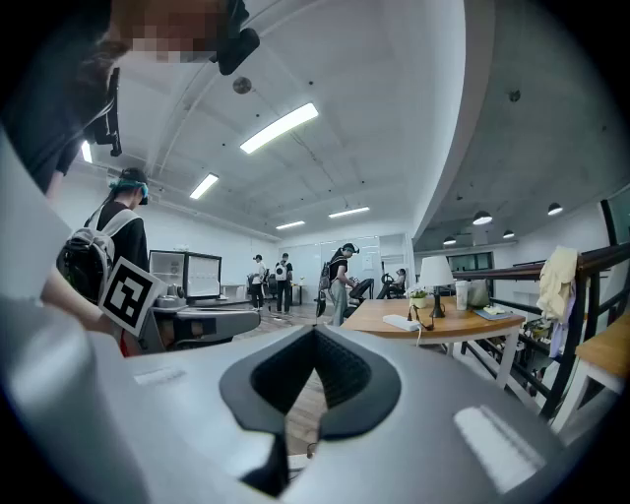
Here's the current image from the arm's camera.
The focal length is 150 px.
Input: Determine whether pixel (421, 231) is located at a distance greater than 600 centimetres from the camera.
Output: no
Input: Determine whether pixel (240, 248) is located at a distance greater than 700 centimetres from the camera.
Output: no
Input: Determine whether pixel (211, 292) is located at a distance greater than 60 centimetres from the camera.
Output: yes
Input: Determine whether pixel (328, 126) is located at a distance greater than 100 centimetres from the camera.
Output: yes
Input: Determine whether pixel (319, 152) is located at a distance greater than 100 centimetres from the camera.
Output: yes
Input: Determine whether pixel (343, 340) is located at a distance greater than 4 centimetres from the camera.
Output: yes
